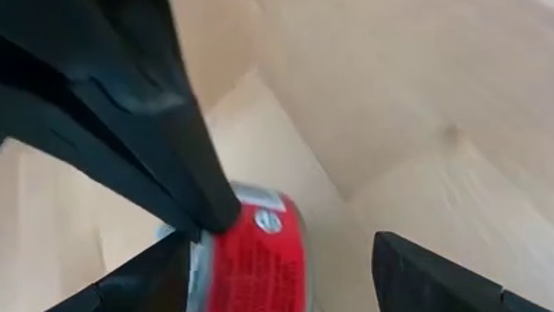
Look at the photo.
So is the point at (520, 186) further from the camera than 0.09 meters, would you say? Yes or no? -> yes
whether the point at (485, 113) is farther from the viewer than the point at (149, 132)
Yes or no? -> yes
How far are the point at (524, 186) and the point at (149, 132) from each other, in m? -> Roughly 0.111 meters.
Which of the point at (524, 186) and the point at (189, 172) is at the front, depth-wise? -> The point at (189, 172) sits closer.
